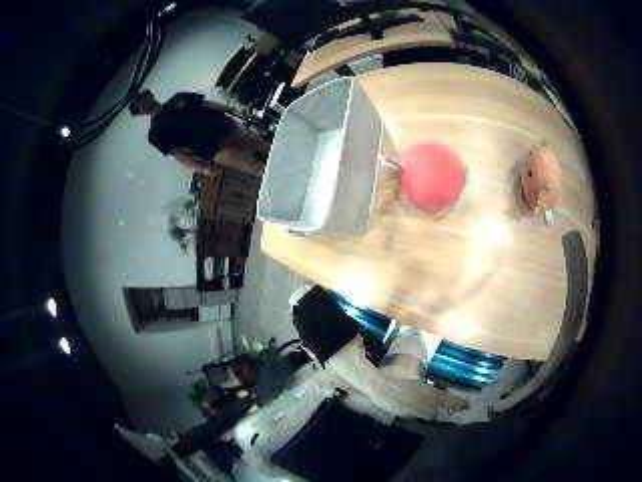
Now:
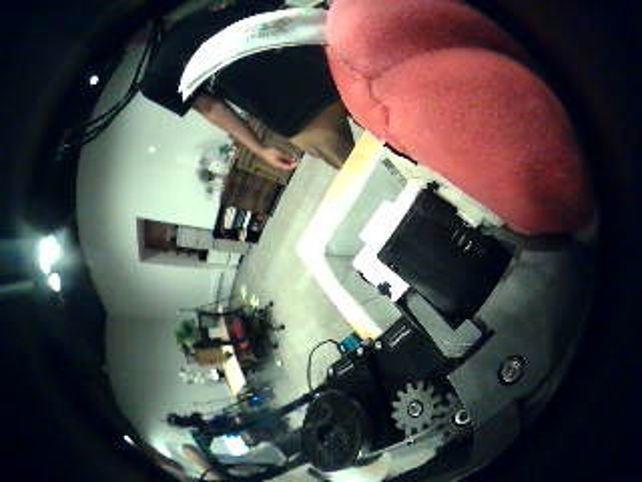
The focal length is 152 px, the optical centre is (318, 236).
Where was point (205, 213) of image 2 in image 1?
[185, 270]
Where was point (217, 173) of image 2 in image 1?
[187, 228]
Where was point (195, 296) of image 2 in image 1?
[198, 357]
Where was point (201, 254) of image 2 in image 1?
[192, 313]
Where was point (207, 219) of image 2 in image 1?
[189, 275]
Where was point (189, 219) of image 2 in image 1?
[171, 279]
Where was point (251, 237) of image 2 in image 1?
[235, 283]
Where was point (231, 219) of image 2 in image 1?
[211, 270]
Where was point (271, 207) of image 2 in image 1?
[245, 249]
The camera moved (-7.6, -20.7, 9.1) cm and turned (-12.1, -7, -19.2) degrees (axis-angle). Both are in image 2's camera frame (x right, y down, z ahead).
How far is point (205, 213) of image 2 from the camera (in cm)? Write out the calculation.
In image 1: (185, 270)
Lens distortion: too large to triangulate
Depth ≈ 208.4 cm
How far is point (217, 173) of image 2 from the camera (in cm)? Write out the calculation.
In image 1: (187, 228)
Lens distortion: too large to triangulate
Depth ≈ 186.3 cm
